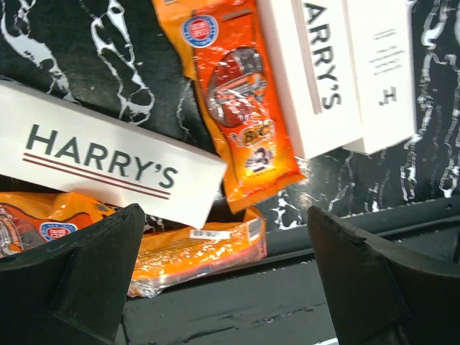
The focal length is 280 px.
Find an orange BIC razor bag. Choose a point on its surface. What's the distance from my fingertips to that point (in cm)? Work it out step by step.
Where the fingertips would meet: at (227, 211), depth ≈ 14.9 cm
Orange BIC razor bag: at (216, 37), depth ≈ 19.8 cm
Ahead = object depth − fingertip depth = 19.8 − 14.9 = 4.9 cm
Right of the fingertips ≈ -0.8 cm
Down from the fingertips ≈ -11.7 cm
Total distance = √(ahead² + right² + down²) = √(4.9² + (-0.8)² + (-11.7)²) = 12.7 cm
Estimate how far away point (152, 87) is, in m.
0.22
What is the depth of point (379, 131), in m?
0.24
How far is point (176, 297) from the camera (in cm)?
27.4
